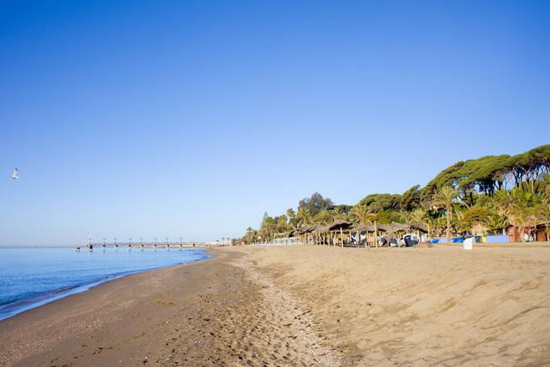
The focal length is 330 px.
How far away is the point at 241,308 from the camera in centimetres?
1070

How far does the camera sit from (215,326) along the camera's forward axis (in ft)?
28.1

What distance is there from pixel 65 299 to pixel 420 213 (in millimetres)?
56591

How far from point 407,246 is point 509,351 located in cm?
3489

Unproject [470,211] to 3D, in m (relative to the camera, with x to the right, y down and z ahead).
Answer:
(30.22, 4.32, 51.28)

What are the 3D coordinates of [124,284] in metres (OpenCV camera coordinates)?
(-9.91, 6.65, 21.89)

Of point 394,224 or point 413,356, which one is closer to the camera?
point 413,356

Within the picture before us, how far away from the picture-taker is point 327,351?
624cm

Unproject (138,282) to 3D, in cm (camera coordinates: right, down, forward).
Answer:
(-912, 663, 2219)

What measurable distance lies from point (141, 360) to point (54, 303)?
489 inches

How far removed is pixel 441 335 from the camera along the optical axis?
542cm

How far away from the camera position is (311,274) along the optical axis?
14.9m

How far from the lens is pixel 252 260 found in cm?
3859

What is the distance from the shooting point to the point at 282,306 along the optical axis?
1052cm

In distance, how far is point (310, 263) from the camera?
17797mm

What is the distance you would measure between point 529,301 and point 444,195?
4743 cm

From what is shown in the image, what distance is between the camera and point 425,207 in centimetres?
7544

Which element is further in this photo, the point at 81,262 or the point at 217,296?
the point at 81,262

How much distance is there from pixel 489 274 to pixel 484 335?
106 inches

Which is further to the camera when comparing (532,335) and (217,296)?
(217,296)

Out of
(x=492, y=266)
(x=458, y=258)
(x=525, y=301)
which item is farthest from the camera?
(x=458, y=258)

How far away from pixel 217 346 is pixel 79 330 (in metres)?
5.46

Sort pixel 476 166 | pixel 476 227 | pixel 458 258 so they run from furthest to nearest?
1. pixel 476 166
2. pixel 476 227
3. pixel 458 258
